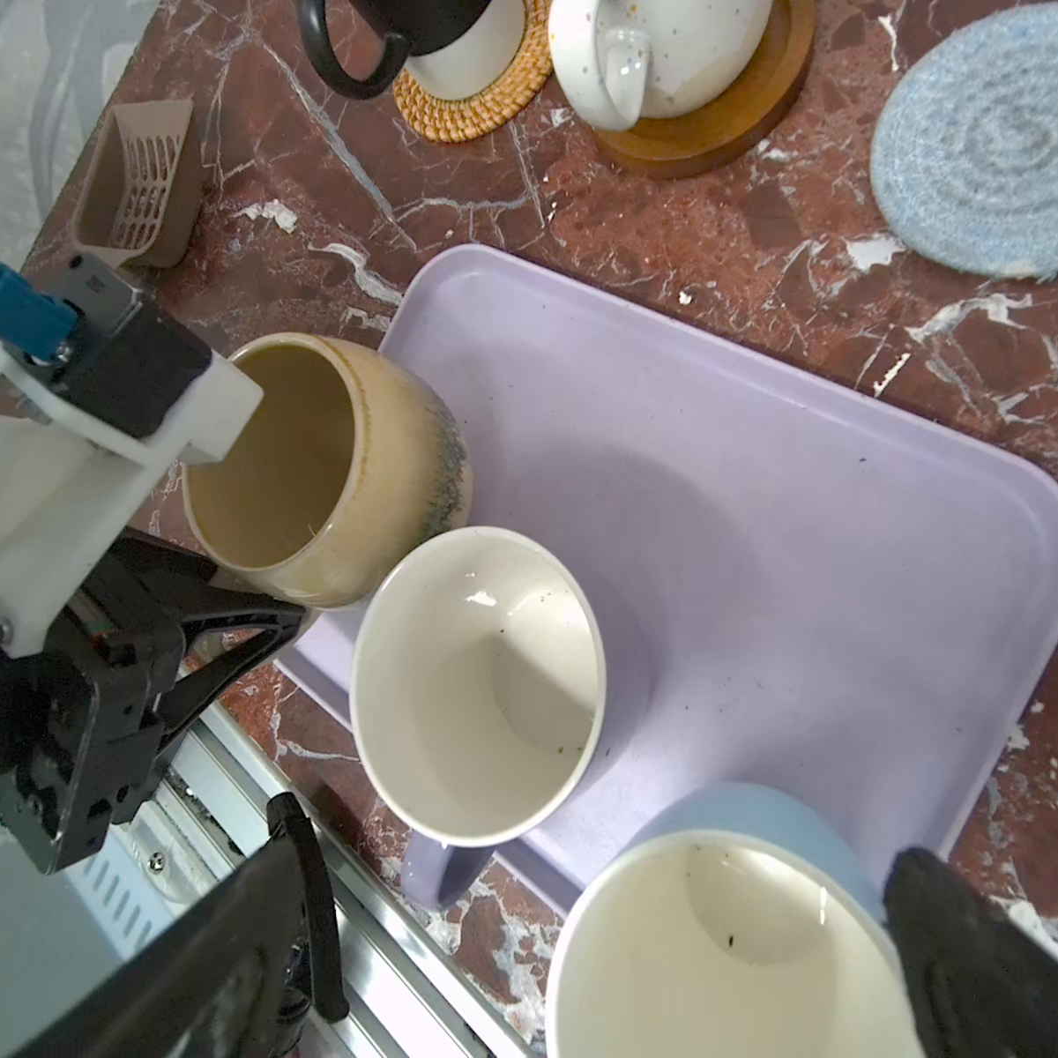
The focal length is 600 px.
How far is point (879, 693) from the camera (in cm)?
22.0
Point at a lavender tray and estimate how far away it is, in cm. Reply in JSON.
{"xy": [767, 512], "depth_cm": 24.3}
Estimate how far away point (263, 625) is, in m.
0.236
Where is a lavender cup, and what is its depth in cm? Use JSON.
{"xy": [479, 682], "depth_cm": 25.1}
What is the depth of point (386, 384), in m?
0.226
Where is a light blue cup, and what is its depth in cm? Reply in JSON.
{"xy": [730, 935], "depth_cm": 21.8}
